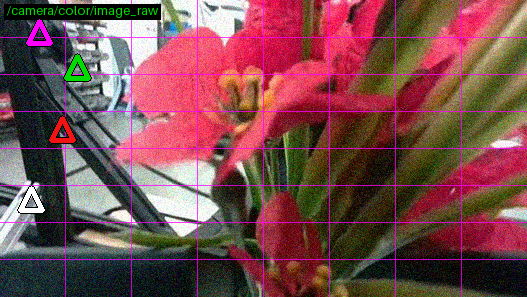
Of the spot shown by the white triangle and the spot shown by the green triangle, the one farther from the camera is the spot shown by the green triangle.
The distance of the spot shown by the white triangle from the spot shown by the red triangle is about 0.107 m.
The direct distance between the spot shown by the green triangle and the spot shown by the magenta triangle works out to 3.879 m.
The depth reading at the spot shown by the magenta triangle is 0.284 m.
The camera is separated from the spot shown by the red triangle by 0.307 m.
